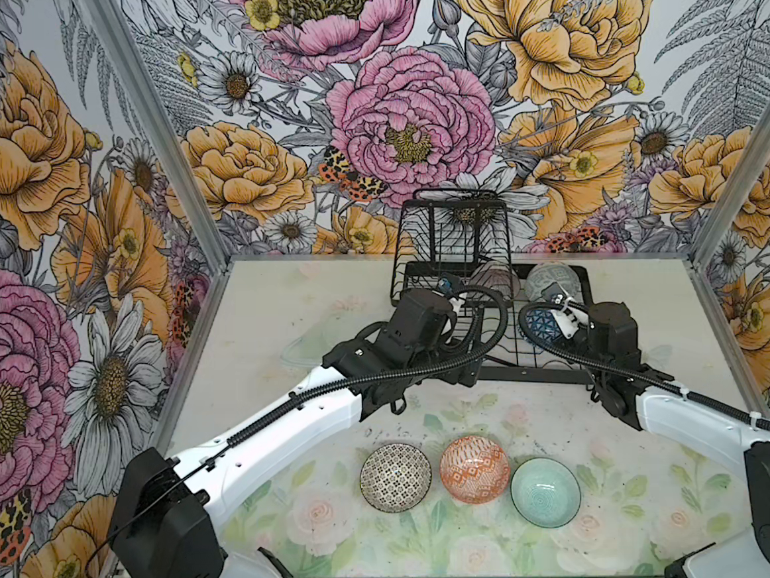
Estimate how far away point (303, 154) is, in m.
1.059
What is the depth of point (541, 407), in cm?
98.5
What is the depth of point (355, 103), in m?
0.976
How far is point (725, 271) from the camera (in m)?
1.192
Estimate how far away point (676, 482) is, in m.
0.893
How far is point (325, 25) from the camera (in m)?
0.864
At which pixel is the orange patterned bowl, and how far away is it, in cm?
(474, 469), 89.2 cm
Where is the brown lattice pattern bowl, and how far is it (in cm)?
(396, 477), 87.9 cm
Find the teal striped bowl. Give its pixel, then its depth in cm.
(545, 492), 86.5 cm
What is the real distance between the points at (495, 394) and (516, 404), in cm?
4.4
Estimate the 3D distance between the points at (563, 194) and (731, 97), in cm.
36.4
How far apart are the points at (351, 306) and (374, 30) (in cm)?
56.0
